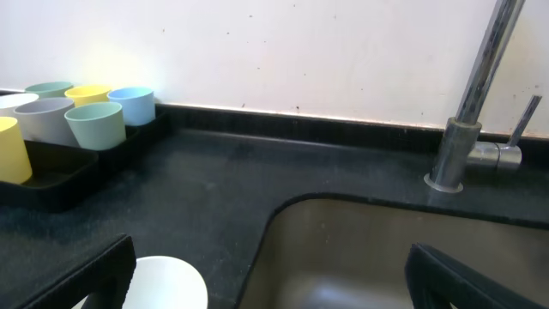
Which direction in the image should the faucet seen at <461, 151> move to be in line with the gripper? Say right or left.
left
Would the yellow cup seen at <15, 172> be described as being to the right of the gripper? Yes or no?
no
